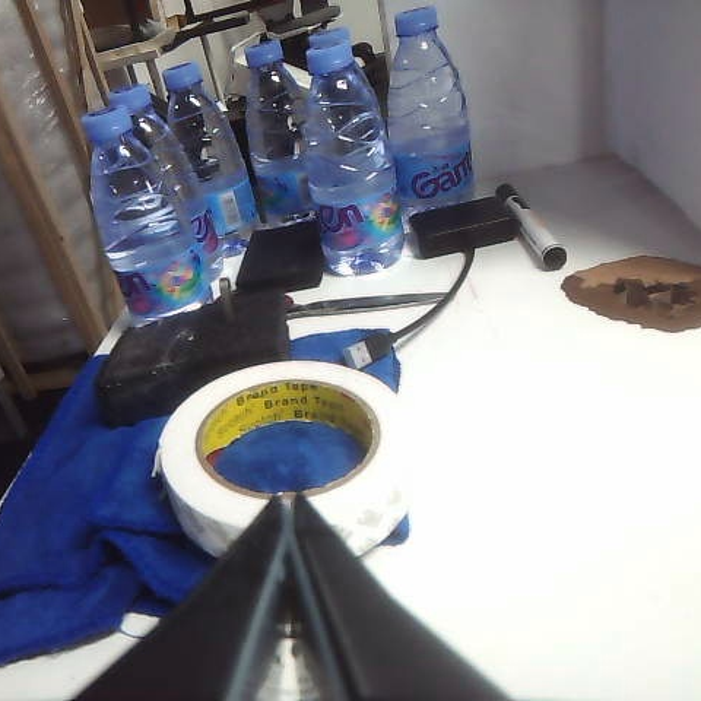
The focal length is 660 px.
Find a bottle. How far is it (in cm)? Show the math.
Location: (352, 178)
Opposite edges: (325, 47), (370, 272)
Size in the image = √((370 - 325)² + (272 - 47)²) = 229 px
Actual size ≈ 16.7 cm
Distance from the camera = focal length × actual size / size in the image = 660 × 16.7 / 229 = 48.1 cm
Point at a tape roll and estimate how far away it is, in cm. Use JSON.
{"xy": [362, 504], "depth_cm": 27.5}
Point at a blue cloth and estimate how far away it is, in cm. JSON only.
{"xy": [86, 546], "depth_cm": 32.4}
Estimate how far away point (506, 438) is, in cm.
33.7
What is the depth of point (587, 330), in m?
0.393
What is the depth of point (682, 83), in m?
0.449
